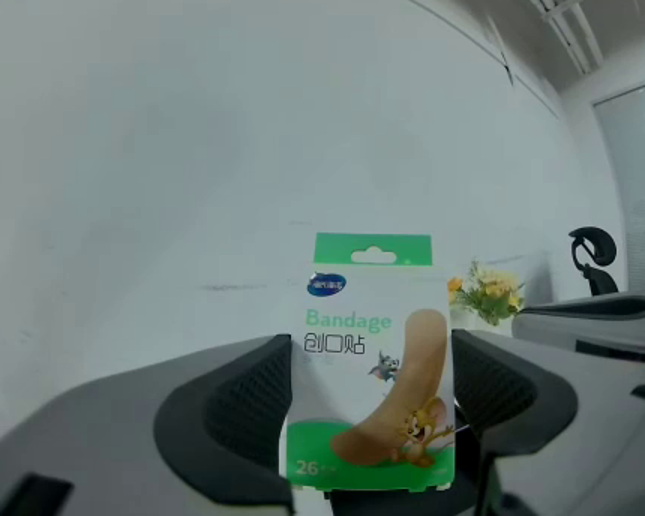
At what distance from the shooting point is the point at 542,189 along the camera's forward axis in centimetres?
77.3

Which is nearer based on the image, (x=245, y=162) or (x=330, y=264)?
(x=330, y=264)

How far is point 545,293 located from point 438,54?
1.15 meters

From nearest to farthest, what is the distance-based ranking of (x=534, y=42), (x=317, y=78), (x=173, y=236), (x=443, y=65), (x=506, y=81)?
1. (x=173, y=236)
2. (x=317, y=78)
3. (x=443, y=65)
4. (x=506, y=81)
5. (x=534, y=42)

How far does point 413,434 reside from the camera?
3.08 inches

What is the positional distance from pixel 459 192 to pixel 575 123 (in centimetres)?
237.2

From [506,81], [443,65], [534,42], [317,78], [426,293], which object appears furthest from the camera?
[534,42]

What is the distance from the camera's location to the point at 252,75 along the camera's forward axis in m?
0.39

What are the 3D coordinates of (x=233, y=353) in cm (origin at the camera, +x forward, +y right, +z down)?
(7.5, -3.1, 3.2)

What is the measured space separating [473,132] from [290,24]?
67.3 cm

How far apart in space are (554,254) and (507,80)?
3.331 ft

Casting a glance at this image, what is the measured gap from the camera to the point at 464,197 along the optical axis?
22.28 inches

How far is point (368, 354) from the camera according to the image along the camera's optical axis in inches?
3.58

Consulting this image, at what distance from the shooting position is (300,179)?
0.42m

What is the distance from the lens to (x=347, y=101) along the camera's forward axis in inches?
18.01

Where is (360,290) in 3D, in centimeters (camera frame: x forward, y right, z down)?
(9.8, 1.6, 1.4)

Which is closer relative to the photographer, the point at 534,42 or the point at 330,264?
the point at 330,264

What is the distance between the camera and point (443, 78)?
0.57m

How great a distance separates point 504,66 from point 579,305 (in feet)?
5.14

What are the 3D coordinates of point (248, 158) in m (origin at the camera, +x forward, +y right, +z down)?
(0.396, -0.142, -0.179)

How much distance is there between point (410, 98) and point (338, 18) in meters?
0.33

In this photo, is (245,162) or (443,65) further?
(443,65)

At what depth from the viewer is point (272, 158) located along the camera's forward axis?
0.41 m
